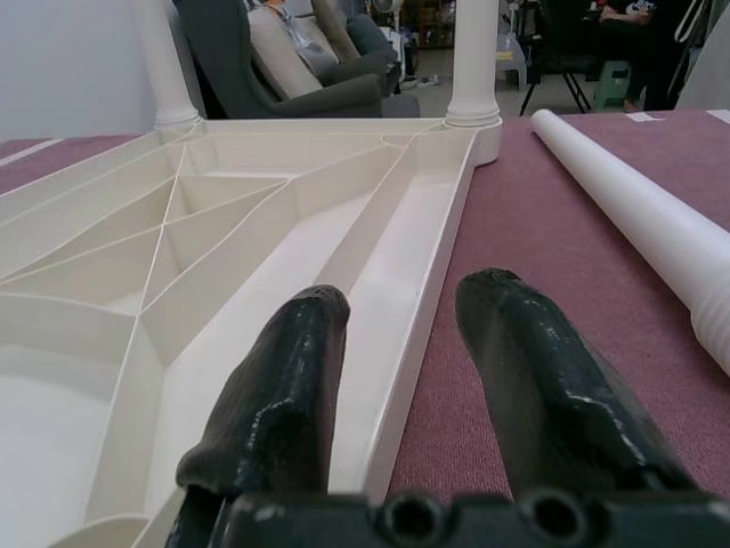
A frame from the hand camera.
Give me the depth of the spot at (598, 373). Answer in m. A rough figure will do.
0.06 meters

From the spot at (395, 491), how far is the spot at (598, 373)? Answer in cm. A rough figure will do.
11 centimeters

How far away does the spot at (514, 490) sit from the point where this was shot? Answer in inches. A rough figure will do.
3 inches

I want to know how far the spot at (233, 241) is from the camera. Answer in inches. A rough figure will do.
10 inches

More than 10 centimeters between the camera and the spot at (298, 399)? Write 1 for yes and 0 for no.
0

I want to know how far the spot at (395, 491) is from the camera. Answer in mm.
156 millimeters

